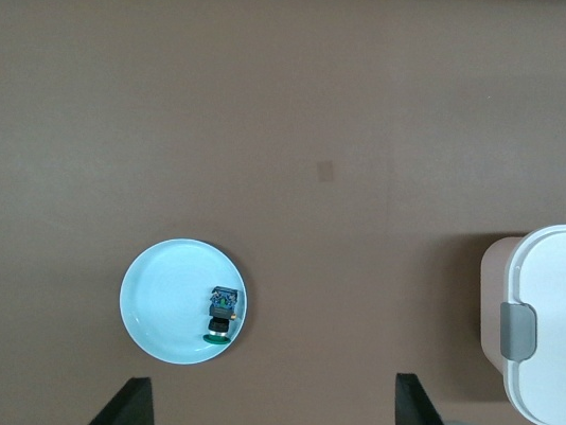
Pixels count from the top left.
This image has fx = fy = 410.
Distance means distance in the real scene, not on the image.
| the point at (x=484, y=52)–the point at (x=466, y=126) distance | 0.111 meters |
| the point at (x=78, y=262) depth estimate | 0.623 meters |
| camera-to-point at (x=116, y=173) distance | 0.620 meters |
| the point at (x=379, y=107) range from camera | 0.600 meters |
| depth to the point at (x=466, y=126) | 0.594 meters |
